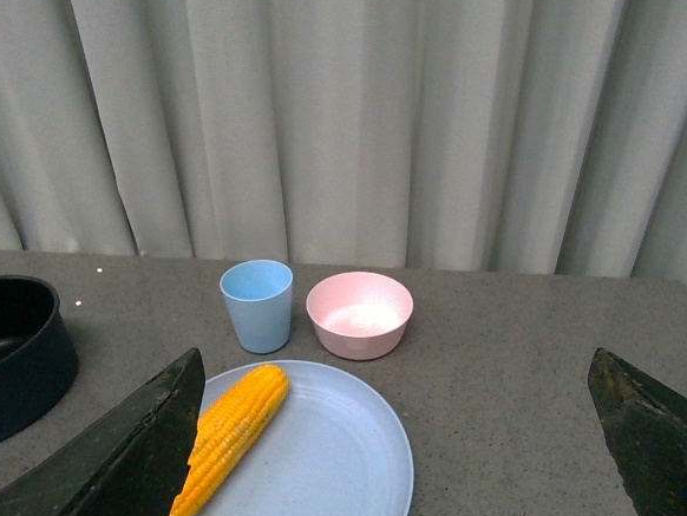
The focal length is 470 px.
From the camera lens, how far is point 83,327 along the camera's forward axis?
567 mm

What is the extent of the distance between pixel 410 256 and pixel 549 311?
205mm

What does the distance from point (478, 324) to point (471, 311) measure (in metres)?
0.025

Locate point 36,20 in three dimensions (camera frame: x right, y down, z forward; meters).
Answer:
(-0.353, -0.273, 0.537)

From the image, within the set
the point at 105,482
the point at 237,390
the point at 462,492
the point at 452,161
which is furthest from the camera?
the point at 452,161

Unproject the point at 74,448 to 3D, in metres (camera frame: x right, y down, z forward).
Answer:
(-0.040, 0.028, 0.070)

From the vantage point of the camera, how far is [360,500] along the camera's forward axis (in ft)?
1.215

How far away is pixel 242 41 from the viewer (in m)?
0.523

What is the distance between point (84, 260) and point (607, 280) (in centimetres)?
75.6

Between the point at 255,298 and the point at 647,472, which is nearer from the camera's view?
the point at 647,472

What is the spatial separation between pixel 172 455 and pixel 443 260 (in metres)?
0.619

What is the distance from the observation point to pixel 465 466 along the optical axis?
400 millimetres

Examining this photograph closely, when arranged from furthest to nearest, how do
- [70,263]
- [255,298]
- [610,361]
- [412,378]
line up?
[70,263], [255,298], [412,378], [610,361]

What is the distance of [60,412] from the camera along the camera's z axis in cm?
46.0

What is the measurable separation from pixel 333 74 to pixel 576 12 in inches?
10.97

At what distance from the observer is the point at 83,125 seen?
603 mm

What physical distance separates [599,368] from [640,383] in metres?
0.012

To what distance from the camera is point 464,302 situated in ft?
1.977

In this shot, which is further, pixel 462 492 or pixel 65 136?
pixel 65 136

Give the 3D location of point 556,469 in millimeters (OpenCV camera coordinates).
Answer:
(182, 180, 397)

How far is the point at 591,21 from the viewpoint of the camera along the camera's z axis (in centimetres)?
50.6

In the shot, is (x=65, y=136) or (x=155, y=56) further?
(x=65, y=136)

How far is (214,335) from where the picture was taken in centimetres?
55.2
